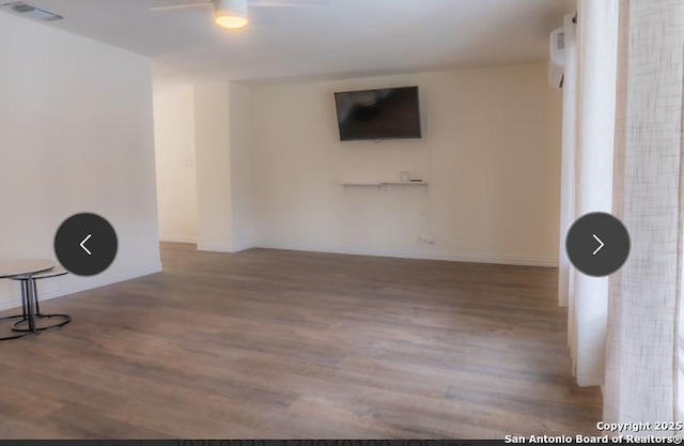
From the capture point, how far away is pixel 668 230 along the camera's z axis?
3.57 feet

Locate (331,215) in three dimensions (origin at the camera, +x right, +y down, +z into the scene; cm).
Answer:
(-15, -11, 654)

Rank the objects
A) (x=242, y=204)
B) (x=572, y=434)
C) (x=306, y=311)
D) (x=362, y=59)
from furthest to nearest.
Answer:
(x=242, y=204), (x=362, y=59), (x=306, y=311), (x=572, y=434)

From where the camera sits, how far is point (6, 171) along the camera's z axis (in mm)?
3750

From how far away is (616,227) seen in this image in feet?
2.40

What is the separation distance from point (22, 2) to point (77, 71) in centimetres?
88

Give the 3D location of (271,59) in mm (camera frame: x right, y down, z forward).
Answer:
(-823, -1922, 5168)

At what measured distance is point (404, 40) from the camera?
4438 millimetres

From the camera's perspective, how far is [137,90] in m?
4.92

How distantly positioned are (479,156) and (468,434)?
14.3 ft

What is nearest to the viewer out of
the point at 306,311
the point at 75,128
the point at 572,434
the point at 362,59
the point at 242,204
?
the point at 572,434

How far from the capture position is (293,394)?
2.23m

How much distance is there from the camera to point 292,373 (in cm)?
247

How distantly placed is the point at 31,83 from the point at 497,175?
5.07 m

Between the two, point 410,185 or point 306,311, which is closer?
point 306,311

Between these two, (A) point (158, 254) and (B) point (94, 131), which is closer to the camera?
(B) point (94, 131)

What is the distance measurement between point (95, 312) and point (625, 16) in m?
3.96

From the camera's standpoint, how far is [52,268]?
346 centimetres

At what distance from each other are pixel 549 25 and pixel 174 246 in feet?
19.5

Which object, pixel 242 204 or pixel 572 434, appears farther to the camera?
pixel 242 204

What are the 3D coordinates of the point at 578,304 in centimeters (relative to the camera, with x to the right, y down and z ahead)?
(116, 40, 215)

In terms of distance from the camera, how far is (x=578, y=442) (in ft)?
5.54

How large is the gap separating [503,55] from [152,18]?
3.65m
